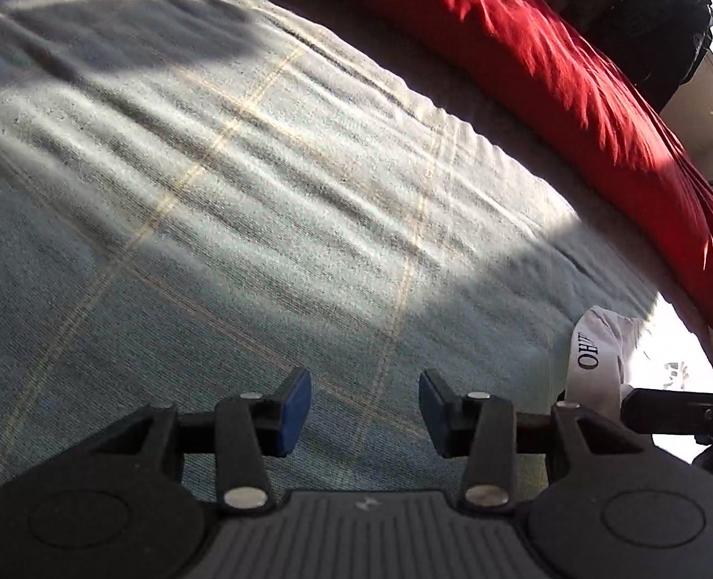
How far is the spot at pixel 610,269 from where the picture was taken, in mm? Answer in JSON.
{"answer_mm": 469}
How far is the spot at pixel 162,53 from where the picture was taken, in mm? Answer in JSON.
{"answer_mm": 250}
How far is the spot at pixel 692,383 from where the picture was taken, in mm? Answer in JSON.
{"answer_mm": 535}
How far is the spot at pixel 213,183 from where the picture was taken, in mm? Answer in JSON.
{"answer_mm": 232}
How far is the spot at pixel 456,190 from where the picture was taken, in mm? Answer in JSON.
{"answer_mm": 358}
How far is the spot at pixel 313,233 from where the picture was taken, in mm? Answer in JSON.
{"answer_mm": 256}
